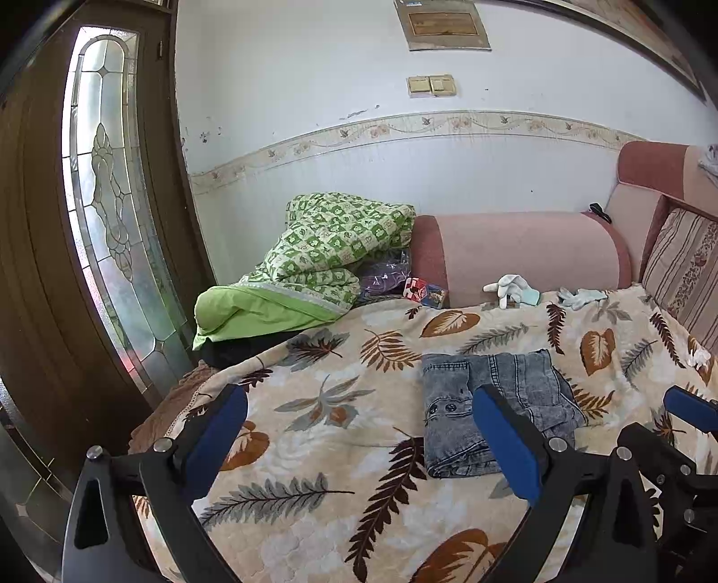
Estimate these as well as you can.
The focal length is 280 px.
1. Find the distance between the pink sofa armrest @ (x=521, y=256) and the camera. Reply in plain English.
It's roughly 67.5 cm from the lens.
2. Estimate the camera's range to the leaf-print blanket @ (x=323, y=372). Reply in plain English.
Estimated at 54.3 cm.
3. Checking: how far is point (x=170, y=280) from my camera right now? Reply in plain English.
Roughly 88.6 cm.
